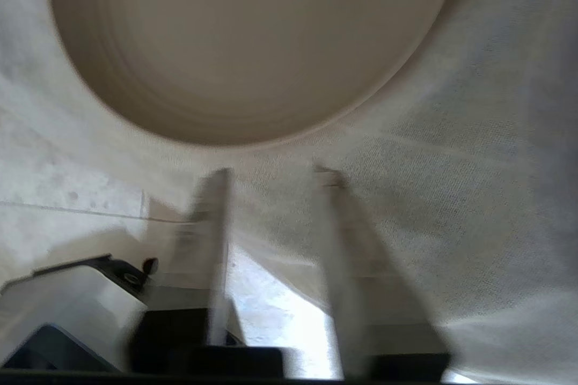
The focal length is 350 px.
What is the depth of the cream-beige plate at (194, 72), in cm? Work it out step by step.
Physical size ≈ 15.1 cm
Endpoints: (79, 72), (394, 72)
Size in the image = 394 − 79 = 315 px
Distance from the camera = focal length × physical size / size in the image = 350 × 15.1 / 315 = 16.8 cm
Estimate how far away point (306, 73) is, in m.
0.169
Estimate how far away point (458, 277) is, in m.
0.160
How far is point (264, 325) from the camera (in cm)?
64.9
